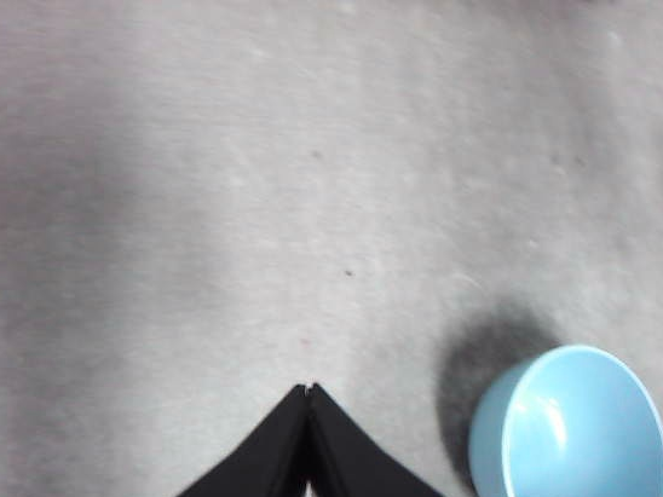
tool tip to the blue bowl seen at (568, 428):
0.292 metres
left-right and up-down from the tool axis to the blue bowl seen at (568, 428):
0.167 metres right; 0.136 metres down
